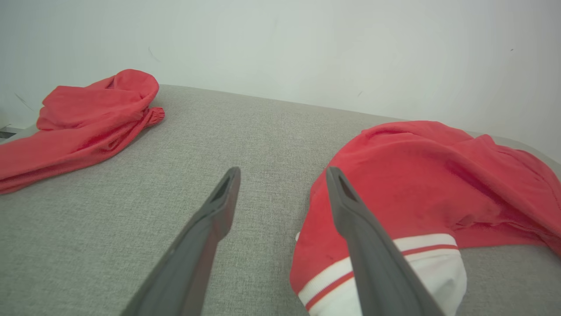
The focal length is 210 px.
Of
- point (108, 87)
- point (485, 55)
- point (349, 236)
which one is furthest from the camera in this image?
point (485, 55)

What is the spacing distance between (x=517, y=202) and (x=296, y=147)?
24.5 cm

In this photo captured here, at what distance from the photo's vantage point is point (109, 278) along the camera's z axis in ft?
0.492

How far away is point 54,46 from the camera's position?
1.791 feet

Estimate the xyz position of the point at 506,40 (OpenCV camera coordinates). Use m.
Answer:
(0.610, -0.343, 0.532)

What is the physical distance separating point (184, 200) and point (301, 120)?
238 mm

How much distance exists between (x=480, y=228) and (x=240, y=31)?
617 mm

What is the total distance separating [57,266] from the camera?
0.485 feet

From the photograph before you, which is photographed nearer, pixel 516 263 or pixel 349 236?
pixel 349 236

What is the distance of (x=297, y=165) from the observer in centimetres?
26.4

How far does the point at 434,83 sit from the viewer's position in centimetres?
60.4

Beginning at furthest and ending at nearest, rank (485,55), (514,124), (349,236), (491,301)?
(514,124) > (485,55) > (491,301) > (349,236)

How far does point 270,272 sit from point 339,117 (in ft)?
1.081

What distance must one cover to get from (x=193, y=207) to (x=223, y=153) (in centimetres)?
8.5

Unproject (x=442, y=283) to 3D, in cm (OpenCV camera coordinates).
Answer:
(10.8, 7.8, 13.7)

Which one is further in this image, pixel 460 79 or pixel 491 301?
pixel 460 79

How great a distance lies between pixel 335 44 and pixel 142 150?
0.532 m

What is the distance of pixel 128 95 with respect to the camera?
0.938ft

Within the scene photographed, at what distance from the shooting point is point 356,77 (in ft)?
1.980

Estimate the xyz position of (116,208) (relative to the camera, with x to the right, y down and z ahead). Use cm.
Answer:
(-14.9, 3.7, 18.7)

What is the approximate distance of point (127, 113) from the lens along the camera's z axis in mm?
245

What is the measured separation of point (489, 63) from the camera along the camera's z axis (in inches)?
22.34

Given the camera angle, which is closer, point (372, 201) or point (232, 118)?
point (372, 201)
